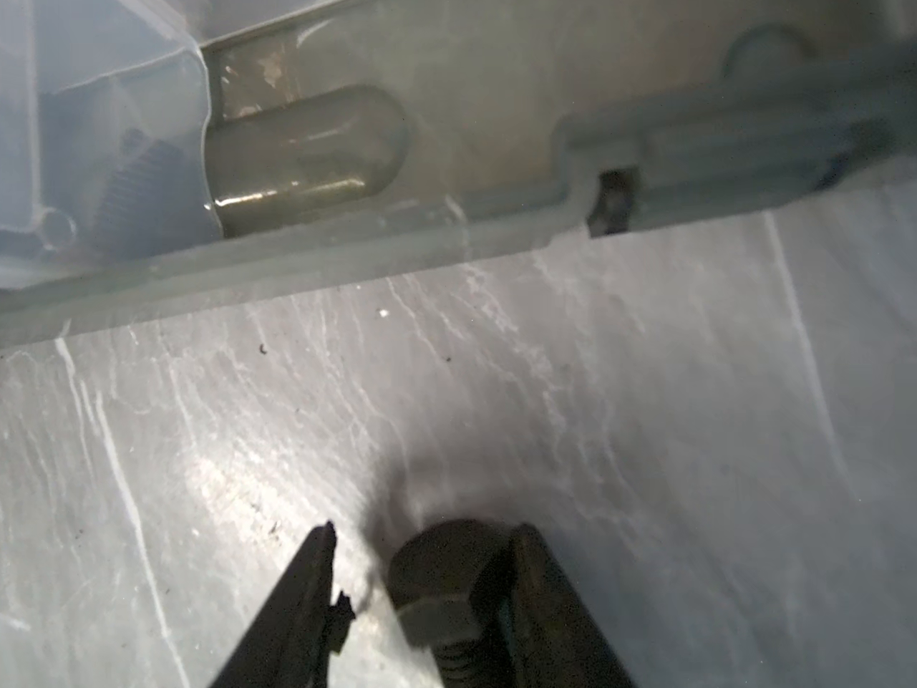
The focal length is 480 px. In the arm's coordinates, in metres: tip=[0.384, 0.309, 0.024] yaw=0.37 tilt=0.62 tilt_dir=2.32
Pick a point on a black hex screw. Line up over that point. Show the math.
Black hex screw: at (445, 576)
Where the gripper would land: (416, 551)
Gap right in the image ≈ 0.007 m
Gap up in the image ≈ -0.002 m
Image right, in the arm's axes = (cos(yaw), sin(yaw)) = (cos(0.37), sin(0.37)) = (0.932, 0.362)
Image up, in the arm's axes = (-sin(yaw), cos(yaw)) = (-0.362, 0.932)
Move = gap right * image right + gap up * image up = 0.007 * (0.932, 0.362) + (-0.002) * (-0.362, 0.932) = (0.007, 0.001) m
New position = tip + move = (0.384, 0.309) + (0.007, 0.001) = (0.391, 0.310) m
Length of the move = sqrt(0.007^2 + 0.001^2) = 0.007 m
Lined up before moving (within 0.02 m)? 0.007 < 0.02, so yes
